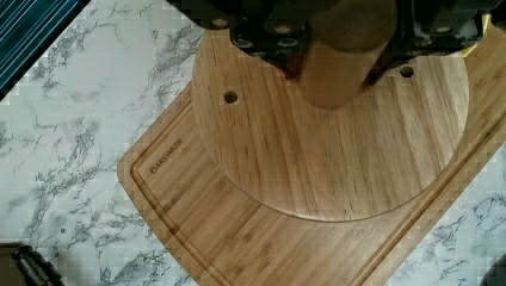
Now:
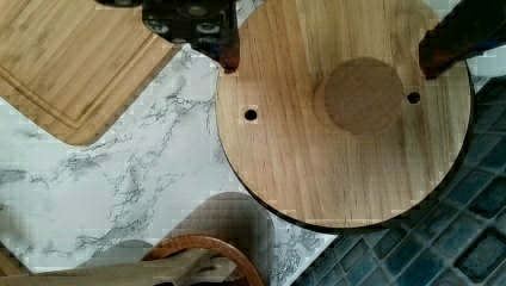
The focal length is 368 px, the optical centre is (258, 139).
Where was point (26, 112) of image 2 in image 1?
out of view
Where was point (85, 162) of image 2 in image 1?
out of view
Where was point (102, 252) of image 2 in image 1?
out of view
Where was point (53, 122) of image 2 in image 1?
out of view
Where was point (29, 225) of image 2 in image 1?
out of view
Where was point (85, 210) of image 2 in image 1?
out of view
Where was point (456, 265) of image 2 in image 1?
out of view
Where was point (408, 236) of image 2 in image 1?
out of view
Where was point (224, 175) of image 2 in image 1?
out of view
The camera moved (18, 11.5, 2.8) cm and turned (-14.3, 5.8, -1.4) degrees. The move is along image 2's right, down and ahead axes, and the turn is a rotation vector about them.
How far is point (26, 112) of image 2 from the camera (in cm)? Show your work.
Same point in image 1: out of view, so can't triangulate
Estimated depth ~ 36.7 cm
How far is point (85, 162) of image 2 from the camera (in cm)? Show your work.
Same point in image 1: out of view, so can't triangulate
Estimated depth ~ 38.3 cm
